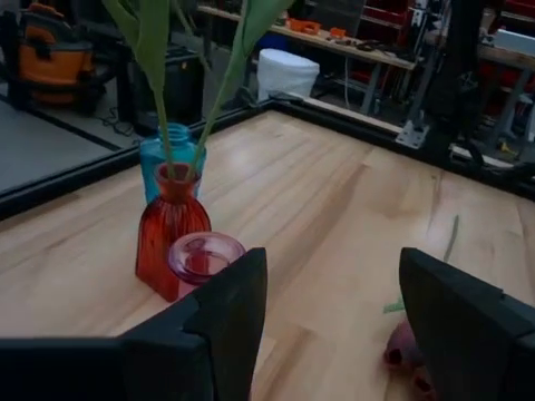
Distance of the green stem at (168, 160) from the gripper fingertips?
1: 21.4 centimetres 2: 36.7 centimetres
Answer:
1
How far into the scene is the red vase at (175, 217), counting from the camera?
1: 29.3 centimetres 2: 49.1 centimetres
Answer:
1
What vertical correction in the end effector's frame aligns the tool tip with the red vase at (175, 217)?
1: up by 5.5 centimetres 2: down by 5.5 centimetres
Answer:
2
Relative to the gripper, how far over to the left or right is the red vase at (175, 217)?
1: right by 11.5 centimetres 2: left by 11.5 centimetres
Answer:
2
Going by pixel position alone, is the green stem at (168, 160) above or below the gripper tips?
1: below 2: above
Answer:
2
